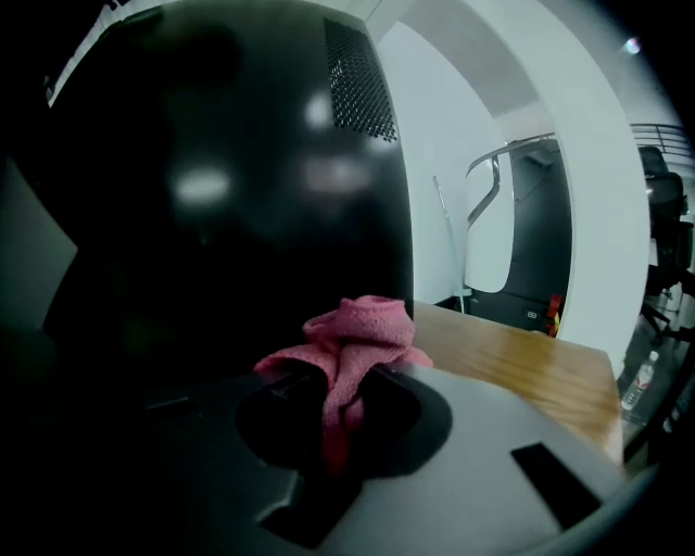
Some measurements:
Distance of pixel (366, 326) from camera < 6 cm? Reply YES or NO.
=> NO.
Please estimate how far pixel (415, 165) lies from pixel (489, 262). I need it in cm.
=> 79.0 cm.
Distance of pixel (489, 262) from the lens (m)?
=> 0.781 m.
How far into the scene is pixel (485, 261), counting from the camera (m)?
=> 0.799 m.
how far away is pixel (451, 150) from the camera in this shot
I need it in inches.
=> 42.1 in.
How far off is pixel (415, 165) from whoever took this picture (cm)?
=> 95.8 cm.
